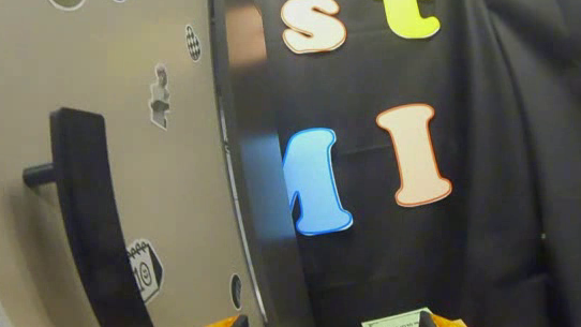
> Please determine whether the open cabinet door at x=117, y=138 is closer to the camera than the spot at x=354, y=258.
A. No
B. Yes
B
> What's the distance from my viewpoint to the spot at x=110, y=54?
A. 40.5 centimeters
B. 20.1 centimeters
B
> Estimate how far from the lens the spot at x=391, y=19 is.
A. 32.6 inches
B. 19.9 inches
A
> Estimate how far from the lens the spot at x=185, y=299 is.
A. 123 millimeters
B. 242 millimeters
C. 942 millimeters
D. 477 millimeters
B
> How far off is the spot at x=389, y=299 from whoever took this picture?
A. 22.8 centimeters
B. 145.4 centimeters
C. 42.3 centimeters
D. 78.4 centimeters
D
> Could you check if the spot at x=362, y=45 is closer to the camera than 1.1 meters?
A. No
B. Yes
B
